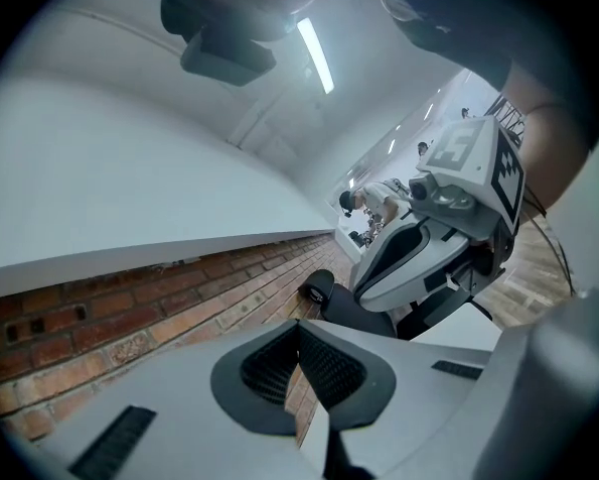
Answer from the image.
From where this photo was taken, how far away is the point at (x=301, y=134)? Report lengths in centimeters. 247.2 centimeters
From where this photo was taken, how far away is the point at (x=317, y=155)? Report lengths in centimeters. 280.6 centimeters
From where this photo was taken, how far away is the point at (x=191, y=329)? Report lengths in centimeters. 31.3 centimeters
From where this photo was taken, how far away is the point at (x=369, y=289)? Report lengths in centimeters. 12.0 centimeters
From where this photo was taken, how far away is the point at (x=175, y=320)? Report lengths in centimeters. 29.6 centimeters
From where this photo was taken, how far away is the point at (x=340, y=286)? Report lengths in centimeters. 98.3 centimeters
